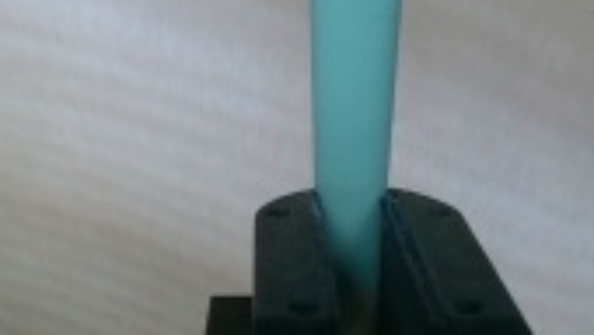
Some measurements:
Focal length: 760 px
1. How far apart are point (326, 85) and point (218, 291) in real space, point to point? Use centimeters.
11.7 centimeters.
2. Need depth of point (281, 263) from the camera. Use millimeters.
86 millimeters.
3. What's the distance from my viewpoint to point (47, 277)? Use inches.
7.8 inches.
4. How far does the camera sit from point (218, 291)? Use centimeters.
19.6 centimeters.
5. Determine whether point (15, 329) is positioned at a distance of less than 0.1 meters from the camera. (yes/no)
No.
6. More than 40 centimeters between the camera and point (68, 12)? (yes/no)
No.
